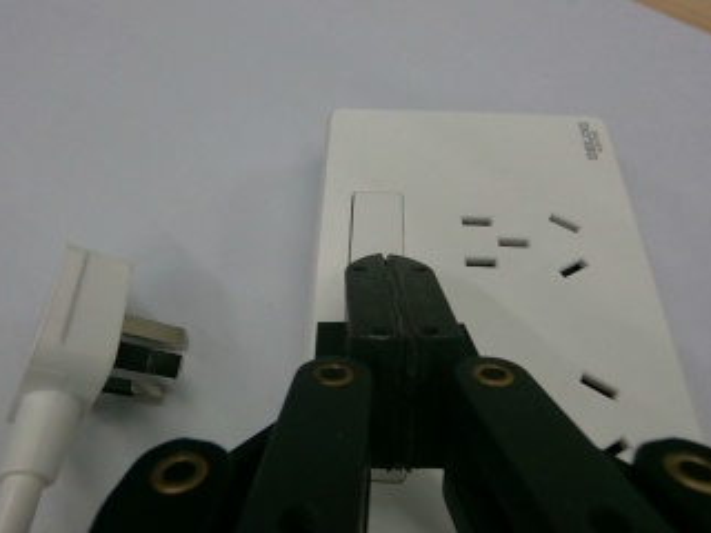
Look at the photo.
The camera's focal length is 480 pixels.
1. which one is more distant the white power strip seen at 541,176 or the spot at 123,136
spot at 123,136
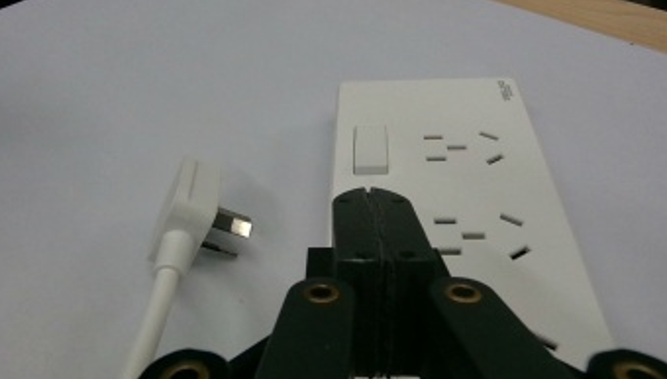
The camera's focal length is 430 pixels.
2. which one is more distant the white power strip seen at 465,185 or the spot at 75,69
spot at 75,69
